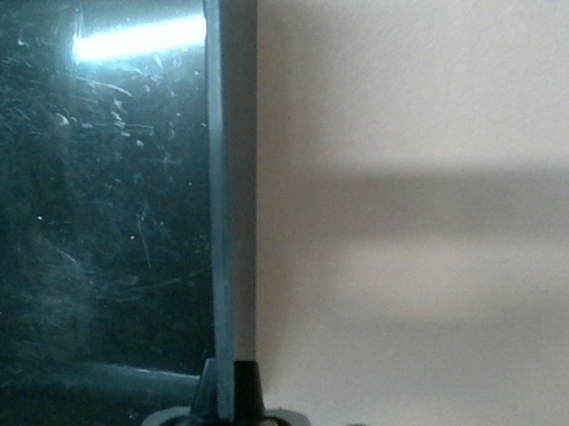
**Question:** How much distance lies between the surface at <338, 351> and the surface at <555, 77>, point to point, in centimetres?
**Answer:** 14.8 centimetres

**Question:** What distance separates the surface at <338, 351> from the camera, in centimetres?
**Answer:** 23.5 centimetres

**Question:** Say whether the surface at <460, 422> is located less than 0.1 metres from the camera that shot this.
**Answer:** no

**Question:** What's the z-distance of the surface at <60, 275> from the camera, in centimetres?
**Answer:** 22.6 centimetres

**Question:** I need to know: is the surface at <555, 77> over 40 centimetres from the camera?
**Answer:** no

